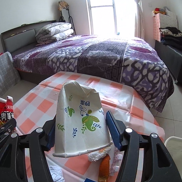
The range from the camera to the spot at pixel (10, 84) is 37in.
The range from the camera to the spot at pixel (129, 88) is 16in.
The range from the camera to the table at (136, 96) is 14in.
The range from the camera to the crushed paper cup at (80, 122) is 4in.
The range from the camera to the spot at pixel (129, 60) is 17in.
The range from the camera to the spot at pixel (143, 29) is 60in.
